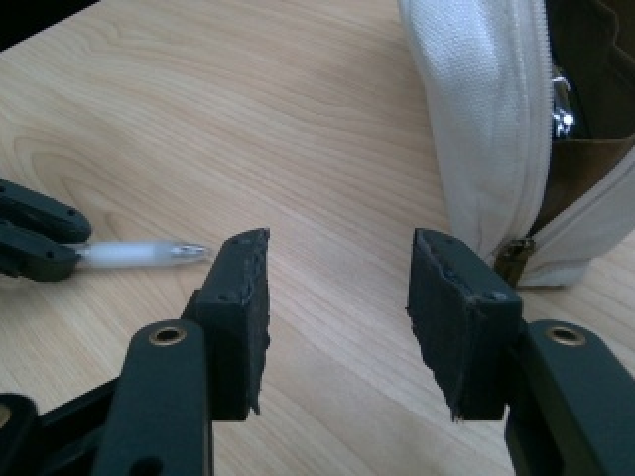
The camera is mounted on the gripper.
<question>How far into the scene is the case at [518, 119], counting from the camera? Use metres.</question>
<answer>Maybe 0.104 m.</answer>
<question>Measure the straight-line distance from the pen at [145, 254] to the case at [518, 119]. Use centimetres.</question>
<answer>It comes to 15.3 cm.</answer>
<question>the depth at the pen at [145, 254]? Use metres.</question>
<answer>The pen at [145, 254] sits about 0.187 m away.</answer>
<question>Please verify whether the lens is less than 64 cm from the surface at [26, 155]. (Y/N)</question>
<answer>Y</answer>
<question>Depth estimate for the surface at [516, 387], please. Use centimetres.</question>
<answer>It's 7.2 cm away.</answer>
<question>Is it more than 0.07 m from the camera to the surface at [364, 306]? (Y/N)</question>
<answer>Y</answer>
